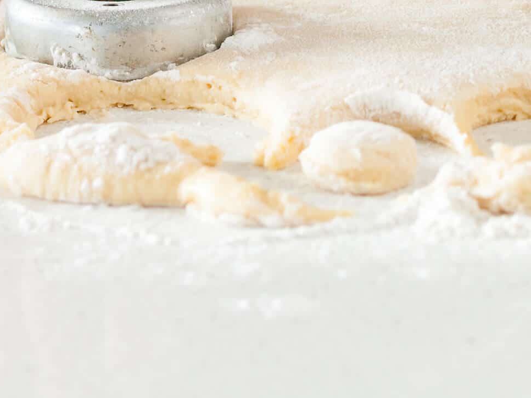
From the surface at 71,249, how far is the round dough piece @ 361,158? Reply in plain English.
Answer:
Straight-line distance, the surface at 71,249 to the round dough piece @ 361,158: 90 millimetres.
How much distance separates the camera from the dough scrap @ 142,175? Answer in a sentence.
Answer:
Seen from the camera, the dough scrap @ 142,175 lies at a depth of 490 millimetres.
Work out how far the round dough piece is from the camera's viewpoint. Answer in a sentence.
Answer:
The camera's distance to the round dough piece comes out to 490 millimetres.
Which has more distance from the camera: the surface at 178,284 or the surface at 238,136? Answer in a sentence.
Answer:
Of the surface at 238,136 and the surface at 178,284, the one sitting further away is the surface at 238,136.
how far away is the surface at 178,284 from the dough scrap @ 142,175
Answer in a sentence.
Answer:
Measured in 3D, the distance from the dough scrap @ 142,175 to the surface at 178,284 is 47 millimetres.
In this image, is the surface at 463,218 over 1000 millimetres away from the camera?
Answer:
no
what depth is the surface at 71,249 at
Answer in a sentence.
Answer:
Seen from the camera, the surface at 71,249 lies at a depth of 467 millimetres.
